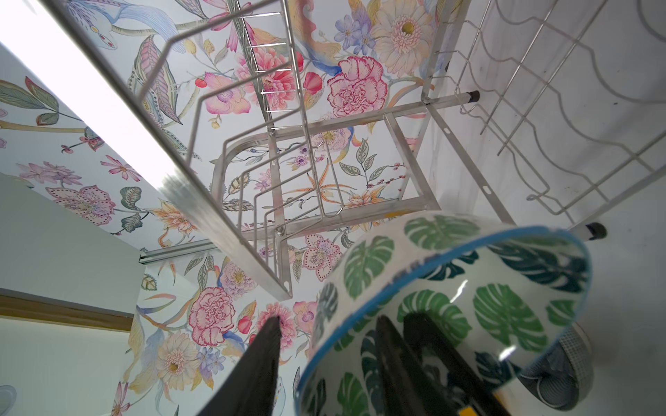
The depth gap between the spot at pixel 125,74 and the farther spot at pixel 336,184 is 334 mm.
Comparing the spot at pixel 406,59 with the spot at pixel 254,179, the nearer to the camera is the spot at pixel 406,59.
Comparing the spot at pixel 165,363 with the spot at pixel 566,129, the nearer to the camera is the spot at pixel 566,129.
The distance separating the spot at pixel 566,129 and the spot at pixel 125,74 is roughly 636 mm.
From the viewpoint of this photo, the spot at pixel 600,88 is 218 mm away.
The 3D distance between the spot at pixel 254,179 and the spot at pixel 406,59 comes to 458 mm.
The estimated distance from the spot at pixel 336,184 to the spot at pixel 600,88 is 563 mm.
